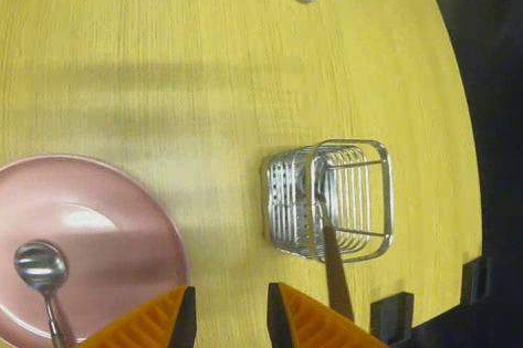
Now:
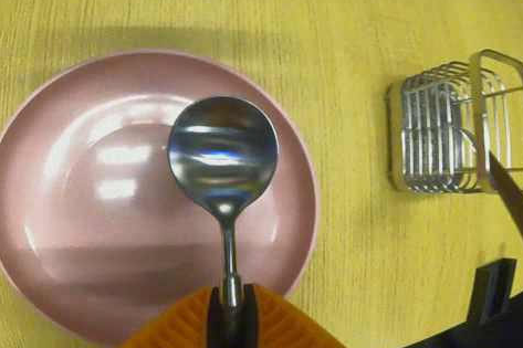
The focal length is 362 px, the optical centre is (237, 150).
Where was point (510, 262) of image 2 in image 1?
[408, 295]
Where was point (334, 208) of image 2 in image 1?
[212, 264]
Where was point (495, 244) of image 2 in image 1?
[391, 281]
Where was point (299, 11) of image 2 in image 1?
[179, 98]
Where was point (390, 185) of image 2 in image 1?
[265, 243]
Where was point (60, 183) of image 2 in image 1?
[4, 254]
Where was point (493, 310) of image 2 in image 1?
[395, 338]
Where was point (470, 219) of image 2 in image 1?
[355, 263]
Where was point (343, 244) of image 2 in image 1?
[223, 292]
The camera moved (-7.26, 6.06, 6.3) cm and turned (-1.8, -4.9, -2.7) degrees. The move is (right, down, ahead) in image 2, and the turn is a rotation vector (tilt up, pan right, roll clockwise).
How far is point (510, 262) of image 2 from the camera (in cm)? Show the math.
Same point in image 1: (408, 295)
Lens distortion: too large to triangulate
Depth by eye ≈ 29.0 cm
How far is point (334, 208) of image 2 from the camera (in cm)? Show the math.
Same point in image 1: (212, 264)
Lens distortion: too large to triangulate
Depth by eye ≈ 25.9 cm
